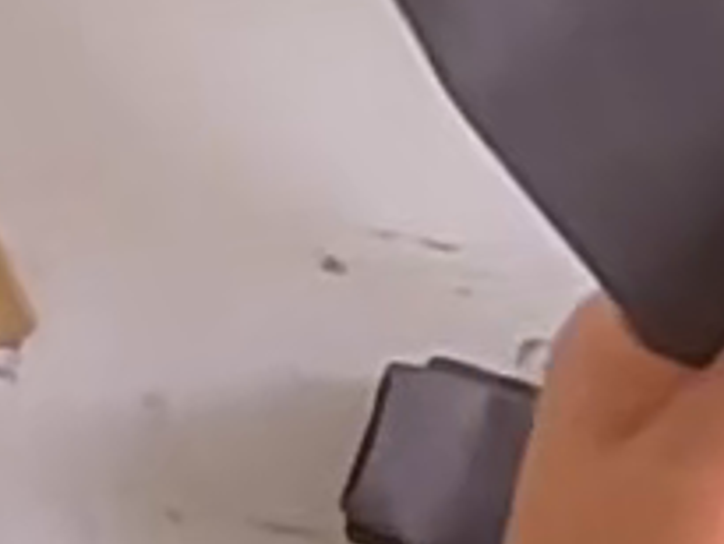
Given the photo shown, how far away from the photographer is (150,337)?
0.581 metres

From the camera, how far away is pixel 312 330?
1.910 feet

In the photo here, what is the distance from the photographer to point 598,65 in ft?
1.069

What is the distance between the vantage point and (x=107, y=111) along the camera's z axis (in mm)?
600

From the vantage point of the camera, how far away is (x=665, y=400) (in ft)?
1.094

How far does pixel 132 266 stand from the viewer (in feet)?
1.927

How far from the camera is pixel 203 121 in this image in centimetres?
60.3

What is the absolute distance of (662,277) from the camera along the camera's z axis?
331mm

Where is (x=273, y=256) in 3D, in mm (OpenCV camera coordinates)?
(-24, -4, 592)

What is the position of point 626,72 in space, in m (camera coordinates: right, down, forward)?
(0.040, -0.030, 0.326)

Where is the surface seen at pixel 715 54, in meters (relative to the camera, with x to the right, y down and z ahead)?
(0.053, -0.033, 0.326)

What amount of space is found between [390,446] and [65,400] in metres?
0.095

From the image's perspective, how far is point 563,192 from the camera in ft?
1.092
